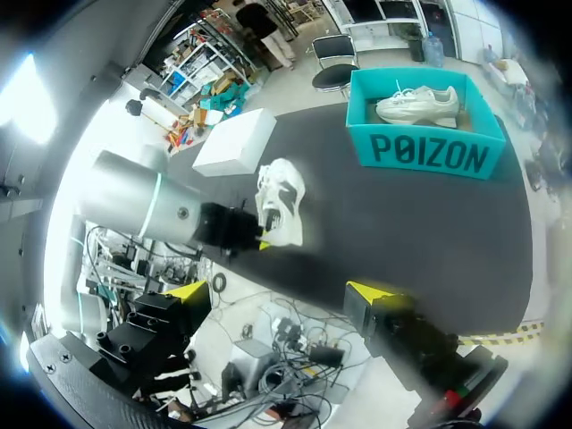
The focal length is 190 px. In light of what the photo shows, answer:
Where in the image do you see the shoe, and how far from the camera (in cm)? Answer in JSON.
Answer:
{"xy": [281, 201], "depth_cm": 46.8}

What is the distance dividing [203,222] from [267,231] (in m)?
0.186

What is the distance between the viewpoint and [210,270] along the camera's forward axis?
5.896ft

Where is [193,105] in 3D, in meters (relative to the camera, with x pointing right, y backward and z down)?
(-2.084, -3.615, -2.687)

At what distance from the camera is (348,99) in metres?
1.221

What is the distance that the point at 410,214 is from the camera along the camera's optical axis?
37.5 centimetres

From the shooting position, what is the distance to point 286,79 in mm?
2483

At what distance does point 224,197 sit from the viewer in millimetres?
779

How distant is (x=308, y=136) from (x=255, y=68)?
3421mm

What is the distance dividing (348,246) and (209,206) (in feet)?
1.082

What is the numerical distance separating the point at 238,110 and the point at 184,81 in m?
2.012

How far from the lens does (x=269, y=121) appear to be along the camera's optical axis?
0.748 meters

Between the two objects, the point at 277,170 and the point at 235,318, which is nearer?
the point at 277,170

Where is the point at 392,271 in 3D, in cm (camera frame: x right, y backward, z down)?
(25.3, -35.8, 12.3)

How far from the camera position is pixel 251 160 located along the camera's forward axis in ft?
2.311

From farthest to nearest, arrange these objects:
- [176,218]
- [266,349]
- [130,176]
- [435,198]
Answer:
1. [266,349]
2. [435,198]
3. [176,218]
4. [130,176]

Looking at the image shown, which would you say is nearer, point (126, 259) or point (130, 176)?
point (130, 176)

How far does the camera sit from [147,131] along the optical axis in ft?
11.728
